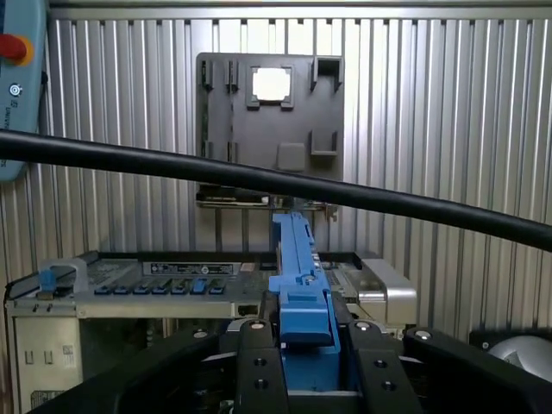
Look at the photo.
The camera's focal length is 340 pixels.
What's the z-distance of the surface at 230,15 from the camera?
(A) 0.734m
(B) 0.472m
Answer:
B
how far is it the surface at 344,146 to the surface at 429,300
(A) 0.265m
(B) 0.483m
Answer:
A
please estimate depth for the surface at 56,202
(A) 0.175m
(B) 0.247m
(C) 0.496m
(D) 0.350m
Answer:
C
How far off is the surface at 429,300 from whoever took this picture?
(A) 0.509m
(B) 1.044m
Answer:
A
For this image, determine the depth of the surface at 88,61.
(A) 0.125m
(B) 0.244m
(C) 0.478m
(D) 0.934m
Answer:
C
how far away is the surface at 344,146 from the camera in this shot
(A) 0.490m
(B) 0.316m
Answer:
A
